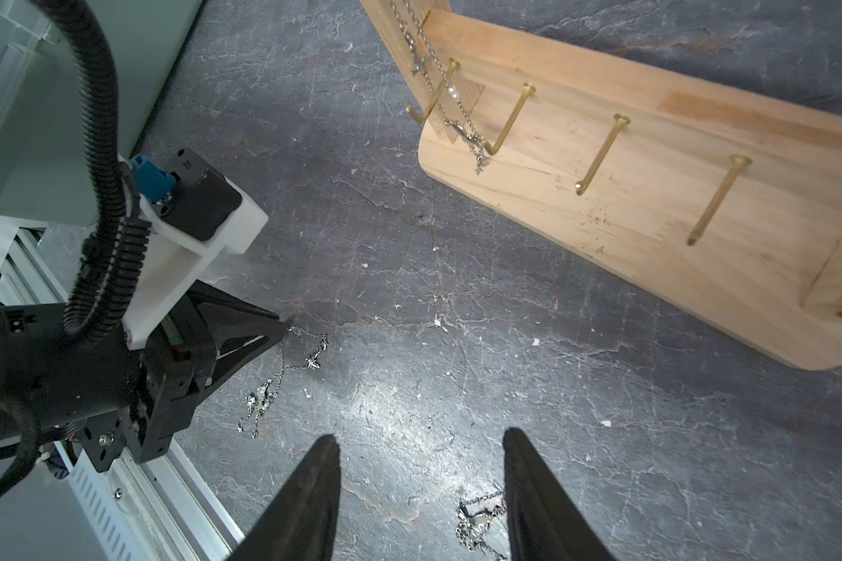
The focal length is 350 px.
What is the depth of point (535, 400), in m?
0.208
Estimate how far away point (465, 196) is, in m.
0.246
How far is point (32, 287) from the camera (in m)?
0.462
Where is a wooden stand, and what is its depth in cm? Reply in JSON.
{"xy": [783, 186], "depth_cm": 11.9}
